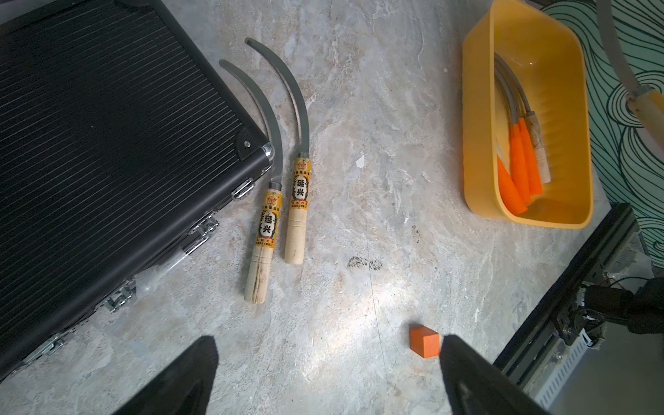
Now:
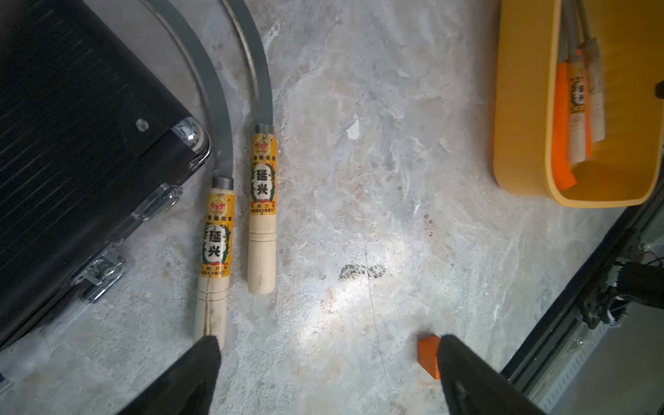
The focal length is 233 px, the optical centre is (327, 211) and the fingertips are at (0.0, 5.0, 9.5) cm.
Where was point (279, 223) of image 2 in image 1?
[307, 219]
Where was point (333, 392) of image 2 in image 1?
[340, 361]
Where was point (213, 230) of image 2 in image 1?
[267, 215]
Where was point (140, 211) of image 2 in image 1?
[235, 192]
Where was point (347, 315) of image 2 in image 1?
[352, 296]
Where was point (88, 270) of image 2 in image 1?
[199, 226]
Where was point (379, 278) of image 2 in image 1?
[378, 271]
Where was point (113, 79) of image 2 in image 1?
[231, 116]
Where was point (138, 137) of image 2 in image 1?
[245, 149]
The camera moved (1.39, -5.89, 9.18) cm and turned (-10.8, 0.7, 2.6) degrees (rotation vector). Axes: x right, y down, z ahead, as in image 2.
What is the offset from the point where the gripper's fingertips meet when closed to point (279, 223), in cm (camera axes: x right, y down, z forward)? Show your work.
Same point in image 1: (307, 219)
Lens distortion: small
Without the rotation = (307, 219) rotated by (10.8, -0.7, -2.6) degrees = (303, 176)
Disparity in y = 176 - 223 = -47 px
Pixels from centre = 176 - 211 = -35 px
Depth = (focal length * move down - pixels from centre * move ahead) / disparity = (233 * (-5.89) - (-35) * 9.18) / (-47) = (-1372.37 - (-321.3)) / (-47) = -1051.07 / (-47) = 22.4 cm
Right of the camera = (x - centre x) * depth / focal length = (279 - 327) * 22.4 / 233 = -4.6 cm
Down from the camera = (y - centre y) * depth / focal length = (223 - 211) * 22.4 / 233 = 1.2 cm
Offset = (right, down, depth) - fingertips = (-4.6, 1.2, 22.4) - (0.0, 5.0, 9.5) = (-4.6, -3.8, 12.9) cm
Between the fingers? no
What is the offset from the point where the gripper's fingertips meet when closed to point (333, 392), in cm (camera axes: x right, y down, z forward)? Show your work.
Same point in image 1: (340, 361)
Lens distortion: small
Without the rotation = (340, 361) rotated by (10.8, -0.7, -2.6) degrees = (341, 304)
Disparity in y = 304 - 392 = -88 px
Pixels from centre = 304 - 211 = 93 px
Depth = (focal length * move down - pixels from centre * move ahead) / disparity = (233 * (-5.89) - 93 * 9.18) / (-88) = (-1372.37 - 853.74) / (-88) = -2226.11 / (-88) = 25.3 cm
Right of the camera: about 0.7 cm
Down from the camera: about 18.4 cm
Offset = (right, down, depth) - fingertips = (0.7, 18.4, 25.3) - (0.0, 5.0, 9.5) = (0.7, 13.4, 15.8) cm
Between the fingers? no
